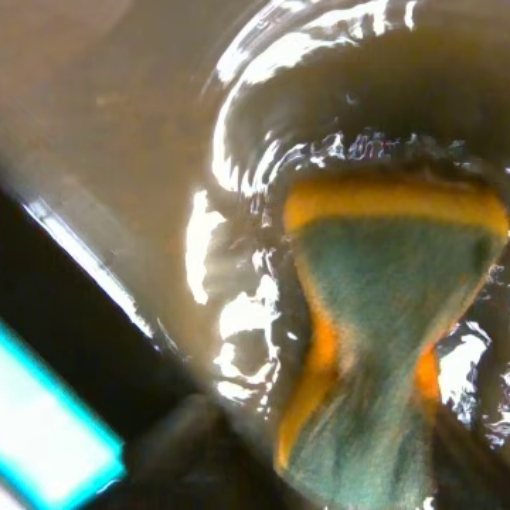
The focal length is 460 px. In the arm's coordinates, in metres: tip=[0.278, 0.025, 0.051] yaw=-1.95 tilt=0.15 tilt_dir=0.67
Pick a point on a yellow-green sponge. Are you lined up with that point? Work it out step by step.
Yellow-green sponge: pixel (387, 306)
Where the gripper would land: (331, 353)
Gap right in the picture ≈ 0.013 m
Gap up in the picture ≈ 0.015 m
Picture right, in the arm's axes = (cos(yaw), sin(yaw)) = (cos(-1.95), sin(-1.95)) = (-0.370, -0.929)
Picture up, in the arm's axes = (-sin(yaw), cos(yaw)) = (0.929, -0.370)
Move = gap right * picture right + gap up * picture up = 0.013 * (-0.370, -0.929) + 0.015 * (0.929, -0.370) = (0.009, -0.018) m
New position = tip + move = (0.278, 0.025) + (0.009, -0.018) = (0.287, 0.007) m
Distance to move = sqrt(0.009^2 + (-0.018)^2) = 0.02012 m
Lined up (within 0.02 m)? 0.02012 >= 0.02, so no
